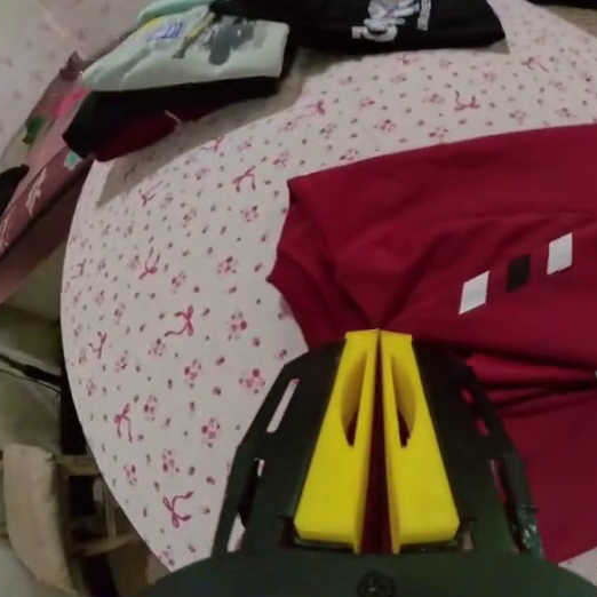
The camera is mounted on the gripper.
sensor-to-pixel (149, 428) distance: 21.7 cm.
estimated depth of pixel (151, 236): 29.3 cm.
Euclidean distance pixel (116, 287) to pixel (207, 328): 13.4 cm.
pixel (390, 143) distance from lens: 22.5 cm.
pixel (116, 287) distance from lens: 29.0 cm.
